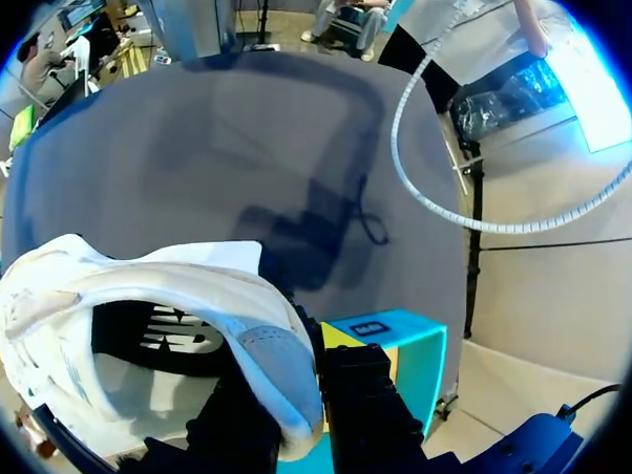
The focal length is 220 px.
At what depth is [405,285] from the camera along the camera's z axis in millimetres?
435

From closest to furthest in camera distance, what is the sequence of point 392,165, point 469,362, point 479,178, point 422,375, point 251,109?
point 422,375, point 251,109, point 392,165, point 469,362, point 479,178

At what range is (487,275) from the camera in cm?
127.1

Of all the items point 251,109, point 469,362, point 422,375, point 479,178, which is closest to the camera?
point 422,375

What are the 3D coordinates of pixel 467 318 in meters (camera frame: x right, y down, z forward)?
(1.236, 0.649, 1.403)

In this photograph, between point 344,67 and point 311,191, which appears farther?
point 344,67

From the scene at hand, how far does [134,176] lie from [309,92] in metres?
0.42

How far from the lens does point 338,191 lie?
417 millimetres

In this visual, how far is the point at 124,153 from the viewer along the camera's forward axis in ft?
1.04

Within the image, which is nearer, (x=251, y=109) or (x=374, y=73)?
(x=251, y=109)

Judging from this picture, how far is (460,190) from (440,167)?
53.72 inches

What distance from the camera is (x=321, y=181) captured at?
411 mm

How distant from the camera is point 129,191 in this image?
32.0 centimetres

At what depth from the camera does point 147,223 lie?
0.33 metres

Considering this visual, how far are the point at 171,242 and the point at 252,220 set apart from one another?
0.16 metres

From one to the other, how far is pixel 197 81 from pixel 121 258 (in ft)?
1.39

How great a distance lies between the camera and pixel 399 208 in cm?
44.7

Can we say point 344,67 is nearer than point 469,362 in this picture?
Yes

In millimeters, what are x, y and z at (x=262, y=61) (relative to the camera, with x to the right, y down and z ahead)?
(-123, -431, 406)

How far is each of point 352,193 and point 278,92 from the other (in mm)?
276

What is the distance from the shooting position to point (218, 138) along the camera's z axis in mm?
371

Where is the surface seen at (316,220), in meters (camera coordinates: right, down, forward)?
(0.001, -0.029, 0.402)

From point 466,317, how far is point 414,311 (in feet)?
4.87
